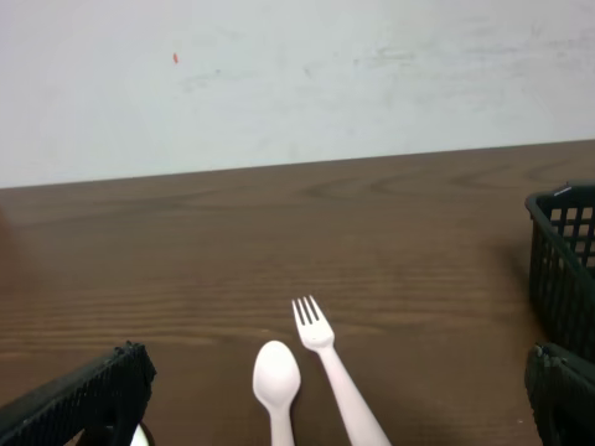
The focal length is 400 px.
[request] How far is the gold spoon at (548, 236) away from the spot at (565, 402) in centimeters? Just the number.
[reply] not in this picture
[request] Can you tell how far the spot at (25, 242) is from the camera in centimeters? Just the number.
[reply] 51.6
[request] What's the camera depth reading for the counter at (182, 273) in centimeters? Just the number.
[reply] 41.9
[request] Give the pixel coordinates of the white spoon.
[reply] (275, 380)
